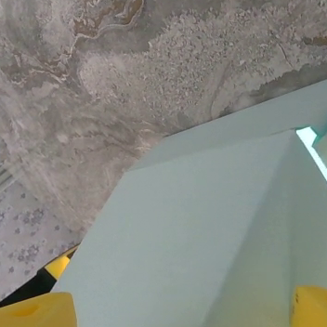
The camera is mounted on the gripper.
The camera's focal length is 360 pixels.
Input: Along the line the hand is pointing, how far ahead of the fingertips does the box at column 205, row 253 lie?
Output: 15 mm.
